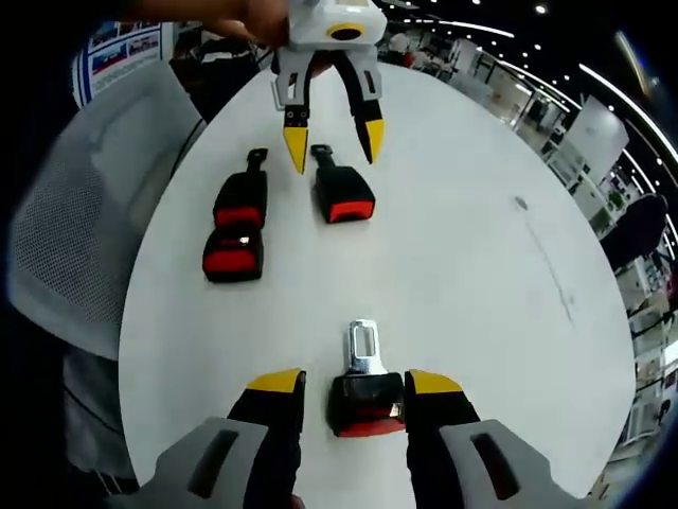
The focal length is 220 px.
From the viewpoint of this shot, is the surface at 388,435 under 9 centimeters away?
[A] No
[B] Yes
[A]
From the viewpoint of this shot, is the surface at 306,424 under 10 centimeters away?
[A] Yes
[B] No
[B]
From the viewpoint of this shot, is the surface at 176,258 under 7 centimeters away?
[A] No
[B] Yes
[A]
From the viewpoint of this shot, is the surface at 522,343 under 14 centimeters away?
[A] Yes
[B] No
[B]
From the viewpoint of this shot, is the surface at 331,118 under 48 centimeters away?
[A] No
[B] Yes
[B]
